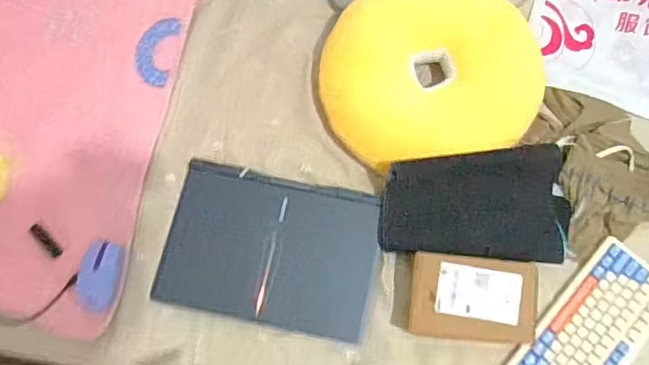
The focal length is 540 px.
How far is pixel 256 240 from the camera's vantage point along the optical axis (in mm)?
958

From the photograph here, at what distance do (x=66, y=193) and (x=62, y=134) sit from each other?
4.47 inches

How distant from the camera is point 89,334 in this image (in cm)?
95.1

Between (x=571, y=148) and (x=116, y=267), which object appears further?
(x=116, y=267)

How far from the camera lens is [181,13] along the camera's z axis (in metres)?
1.06

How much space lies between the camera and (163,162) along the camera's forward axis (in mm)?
1006

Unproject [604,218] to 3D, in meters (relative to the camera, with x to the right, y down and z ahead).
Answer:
(0.487, 0.064, 0.885)

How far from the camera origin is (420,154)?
0.93 meters

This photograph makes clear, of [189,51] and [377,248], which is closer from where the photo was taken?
[377,248]

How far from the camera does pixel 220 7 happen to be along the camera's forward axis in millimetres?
1058

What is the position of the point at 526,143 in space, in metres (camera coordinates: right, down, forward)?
(0.356, -0.068, 0.909)

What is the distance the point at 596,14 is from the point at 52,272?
3.498 ft

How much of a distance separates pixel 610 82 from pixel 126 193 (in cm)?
88.8

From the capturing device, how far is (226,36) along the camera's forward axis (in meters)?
1.05

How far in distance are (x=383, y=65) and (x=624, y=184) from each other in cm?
47.2

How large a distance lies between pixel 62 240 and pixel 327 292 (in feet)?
1.49

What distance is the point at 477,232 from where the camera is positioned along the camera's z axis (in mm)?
889

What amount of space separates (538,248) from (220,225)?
0.55 metres

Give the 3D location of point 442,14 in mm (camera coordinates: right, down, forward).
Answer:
(209, -298, 920)

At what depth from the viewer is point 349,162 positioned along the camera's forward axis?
3.137ft

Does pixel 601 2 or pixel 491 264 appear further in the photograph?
pixel 601 2

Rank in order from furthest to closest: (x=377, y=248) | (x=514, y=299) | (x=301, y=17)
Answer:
(x=301, y=17)
(x=377, y=248)
(x=514, y=299)

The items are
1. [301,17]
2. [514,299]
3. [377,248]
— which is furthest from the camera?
[301,17]
